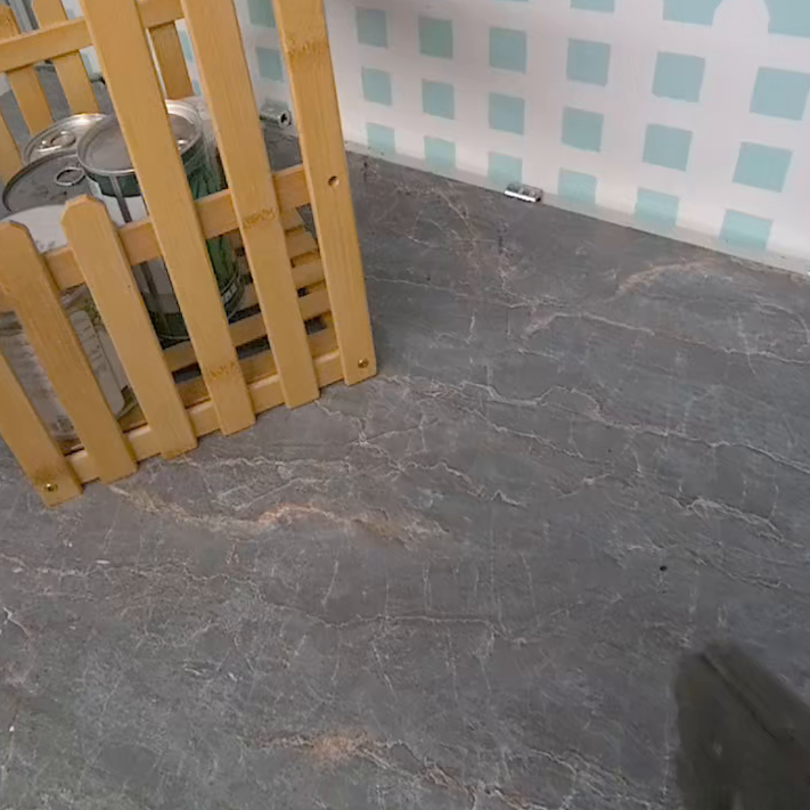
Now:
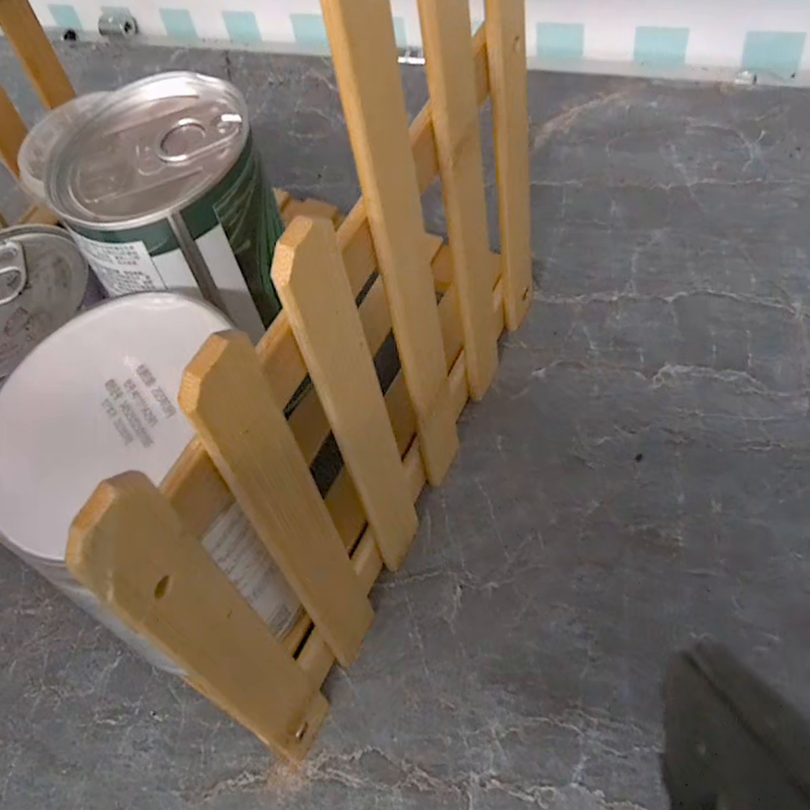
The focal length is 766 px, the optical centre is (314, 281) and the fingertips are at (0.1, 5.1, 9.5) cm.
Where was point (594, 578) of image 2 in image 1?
[607, 655]
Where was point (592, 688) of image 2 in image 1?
[591, 740]
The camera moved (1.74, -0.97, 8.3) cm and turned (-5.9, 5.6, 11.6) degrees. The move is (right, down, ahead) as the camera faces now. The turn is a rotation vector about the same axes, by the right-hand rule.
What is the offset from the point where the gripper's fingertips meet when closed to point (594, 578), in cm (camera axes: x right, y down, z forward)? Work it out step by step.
In image 1: (607, 655)
Lens distortion: small, but non-square pixels can throw off triangulation
Depth: about 28.5 cm
Right of the camera: about 10.4 cm
Down from the camera: about 10.3 cm
Offset = (right, down, depth) - fingertips = (10.4, 10.3, 28.5) - (0.1, 5.1, 9.5) = (10.3, 5.2, 19.0) cm
Is that point where the fingertips would close? no
